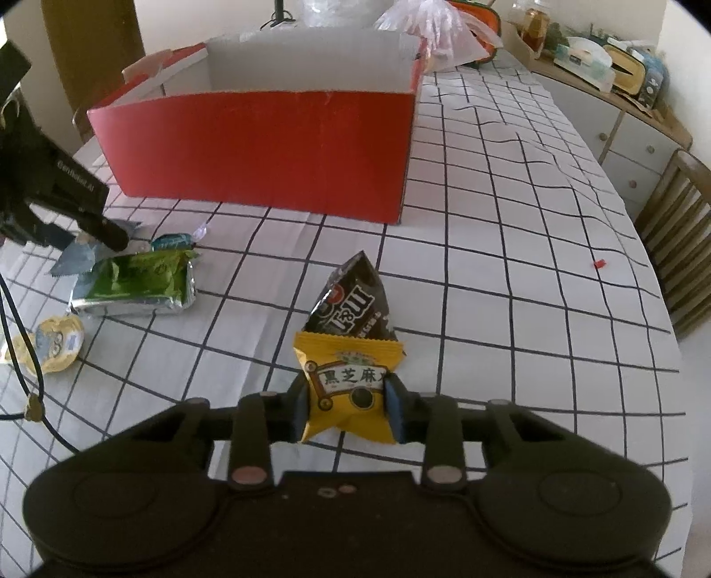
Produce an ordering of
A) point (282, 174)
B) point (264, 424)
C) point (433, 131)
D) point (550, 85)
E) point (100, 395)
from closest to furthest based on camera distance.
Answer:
point (264, 424) → point (100, 395) → point (282, 174) → point (433, 131) → point (550, 85)

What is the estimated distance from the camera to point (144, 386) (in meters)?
0.168

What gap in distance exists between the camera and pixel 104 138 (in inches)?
7.89

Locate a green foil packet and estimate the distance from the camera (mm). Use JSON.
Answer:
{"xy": [138, 284], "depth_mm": 184}

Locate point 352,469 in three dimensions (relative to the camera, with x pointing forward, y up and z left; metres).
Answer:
(0.149, -0.082, -0.001)

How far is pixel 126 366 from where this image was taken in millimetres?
174

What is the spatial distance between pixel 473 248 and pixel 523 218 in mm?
69

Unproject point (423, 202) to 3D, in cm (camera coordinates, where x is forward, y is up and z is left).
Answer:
(25.6, 8.2, -5.9)

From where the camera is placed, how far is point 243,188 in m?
0.234

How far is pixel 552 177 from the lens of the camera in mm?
282

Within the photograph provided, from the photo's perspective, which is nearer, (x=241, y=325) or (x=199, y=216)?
(x=241, y=325)

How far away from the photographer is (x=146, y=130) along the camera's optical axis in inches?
7.52

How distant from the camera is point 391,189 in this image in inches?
8.23

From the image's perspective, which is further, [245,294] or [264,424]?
[245,294]

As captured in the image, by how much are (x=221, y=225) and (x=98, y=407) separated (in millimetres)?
162

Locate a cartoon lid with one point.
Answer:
[53, 344]

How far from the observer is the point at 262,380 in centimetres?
17.4

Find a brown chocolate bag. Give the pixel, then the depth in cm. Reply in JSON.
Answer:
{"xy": [351, 303], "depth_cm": 16.4}

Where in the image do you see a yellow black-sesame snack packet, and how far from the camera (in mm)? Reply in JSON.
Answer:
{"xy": [346, 391], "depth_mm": 127}

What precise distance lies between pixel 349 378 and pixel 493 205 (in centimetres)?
21.1

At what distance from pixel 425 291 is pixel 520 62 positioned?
0.742 metres
